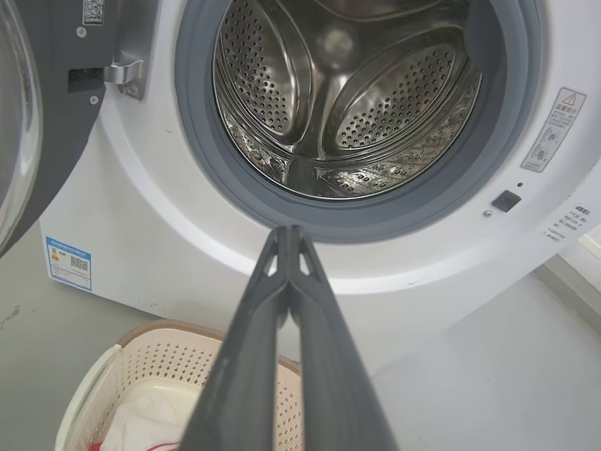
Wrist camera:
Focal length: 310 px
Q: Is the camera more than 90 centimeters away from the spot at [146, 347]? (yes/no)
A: No
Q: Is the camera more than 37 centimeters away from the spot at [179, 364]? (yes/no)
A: Yes
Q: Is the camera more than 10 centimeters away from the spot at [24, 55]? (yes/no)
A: Yes
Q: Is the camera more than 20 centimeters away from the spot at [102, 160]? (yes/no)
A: Yes
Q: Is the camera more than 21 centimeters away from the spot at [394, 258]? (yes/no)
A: Yes
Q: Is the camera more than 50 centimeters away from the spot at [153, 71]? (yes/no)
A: No
